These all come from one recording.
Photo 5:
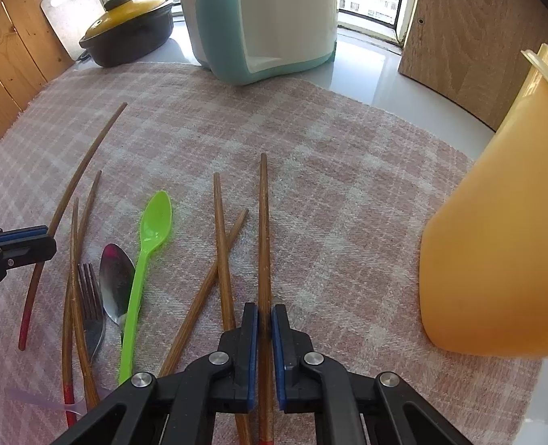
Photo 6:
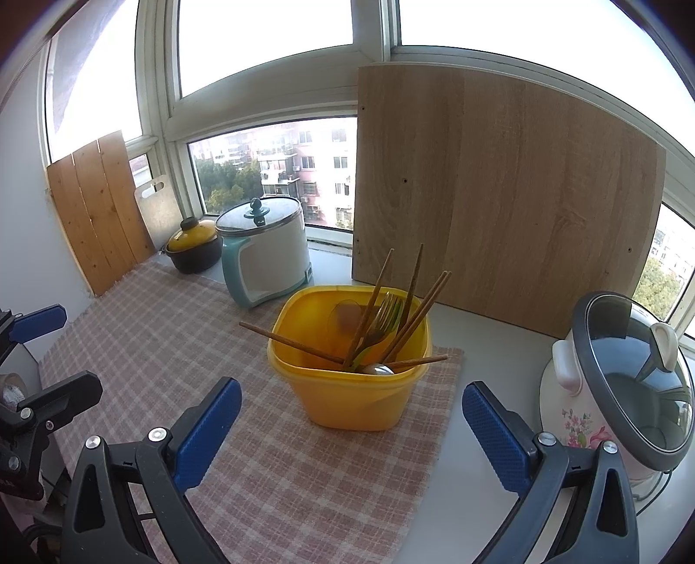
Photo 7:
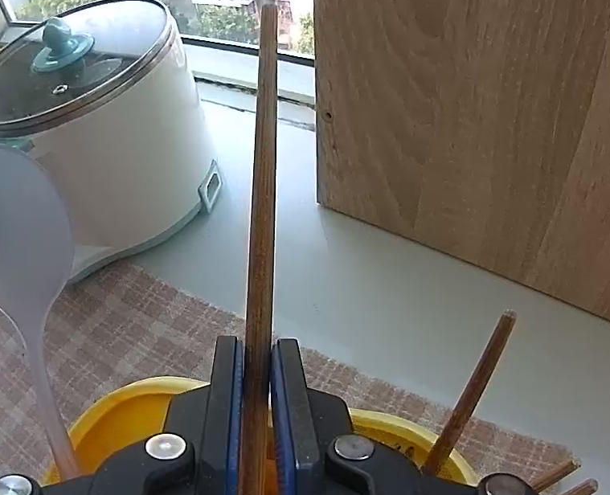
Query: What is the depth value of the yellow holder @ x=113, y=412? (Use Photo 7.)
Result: about 0.164 metres
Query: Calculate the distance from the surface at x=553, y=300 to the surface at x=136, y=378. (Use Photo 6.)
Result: about 0.745 metres
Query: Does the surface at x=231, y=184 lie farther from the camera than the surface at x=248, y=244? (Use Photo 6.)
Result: yes
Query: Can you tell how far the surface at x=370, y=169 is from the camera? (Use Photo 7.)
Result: about 0.343 metres
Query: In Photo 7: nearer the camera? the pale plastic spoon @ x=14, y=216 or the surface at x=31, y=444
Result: the pale plastic spoon @ x=14, y=216
